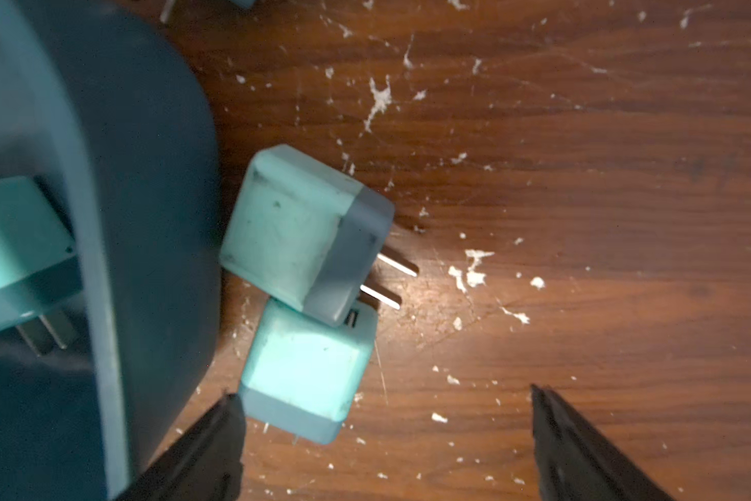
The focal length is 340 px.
Can you confirm the teal plug seen at (308, 360) lies to the right of the end effector?

no

How far is the teal plug seen at (308, 360) beyond where the jaws currently end, along the gripper axis?

1 inch

